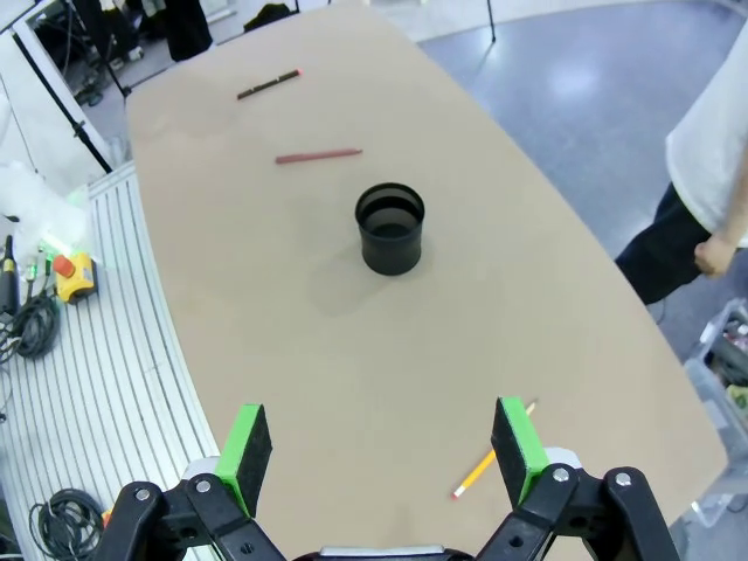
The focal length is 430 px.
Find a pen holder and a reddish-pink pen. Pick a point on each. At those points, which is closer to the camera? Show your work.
Pen holder: at (390, 209), depth ≈ 55.7 cm
Reddish-pink pen: at (289, 158), depth ≈ 66.1 cm
Comparison: 55.7 < 66.1
Answer: pen holder
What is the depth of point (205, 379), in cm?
52.8
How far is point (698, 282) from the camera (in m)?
1.529
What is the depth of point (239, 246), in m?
0.604
